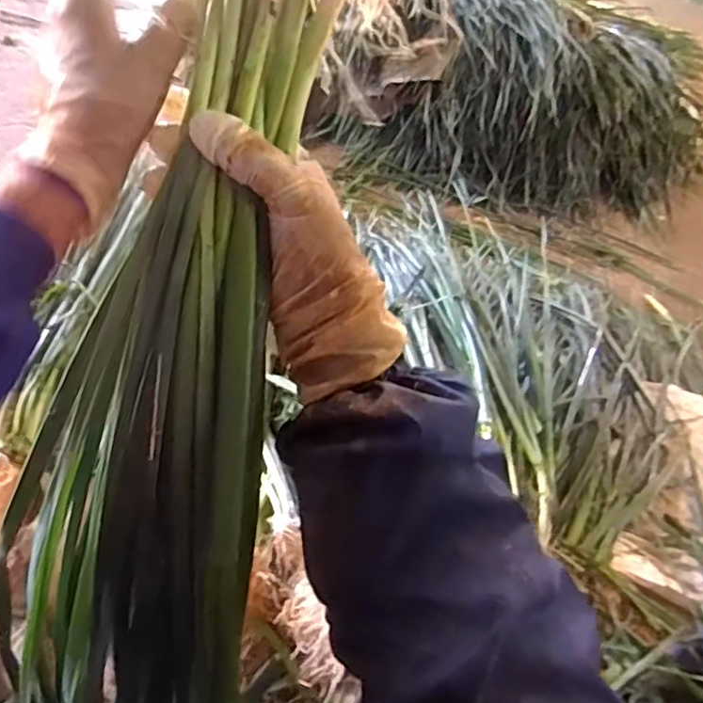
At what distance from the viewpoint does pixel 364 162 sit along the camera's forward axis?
5.666ft

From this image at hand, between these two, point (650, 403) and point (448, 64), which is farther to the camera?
point (448, 64)

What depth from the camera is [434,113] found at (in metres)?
1.712

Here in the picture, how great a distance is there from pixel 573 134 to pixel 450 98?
0.331m

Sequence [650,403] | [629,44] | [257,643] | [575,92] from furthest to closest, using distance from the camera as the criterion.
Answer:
[629,44], [575,92], [650,403], [257,643]

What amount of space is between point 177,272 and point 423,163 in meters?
1.518

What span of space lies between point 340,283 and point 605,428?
77.2cm

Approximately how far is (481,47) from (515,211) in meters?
0.446

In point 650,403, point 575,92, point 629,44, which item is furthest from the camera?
point 629,44

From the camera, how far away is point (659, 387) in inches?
44.86

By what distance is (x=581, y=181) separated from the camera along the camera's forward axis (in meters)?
1.784

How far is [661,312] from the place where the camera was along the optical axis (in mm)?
1464

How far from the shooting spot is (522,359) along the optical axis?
3.462 feet

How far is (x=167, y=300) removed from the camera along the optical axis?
0.315 m

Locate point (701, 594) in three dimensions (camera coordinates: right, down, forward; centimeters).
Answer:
(40.6, 28.3, 86.2)

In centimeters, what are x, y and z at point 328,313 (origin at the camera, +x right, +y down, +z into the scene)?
(-1.4, -2.1, 33.4)

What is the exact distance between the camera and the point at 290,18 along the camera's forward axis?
1.090ft

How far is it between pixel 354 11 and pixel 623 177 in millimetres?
847

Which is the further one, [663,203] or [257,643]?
[663,203]

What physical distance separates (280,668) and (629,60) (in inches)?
70.56

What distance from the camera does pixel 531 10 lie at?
169.5 centimetres

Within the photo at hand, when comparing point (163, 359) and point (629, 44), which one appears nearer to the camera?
point (163, 359)

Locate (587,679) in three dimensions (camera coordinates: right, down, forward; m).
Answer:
(0.094, 0.133, 0.294)
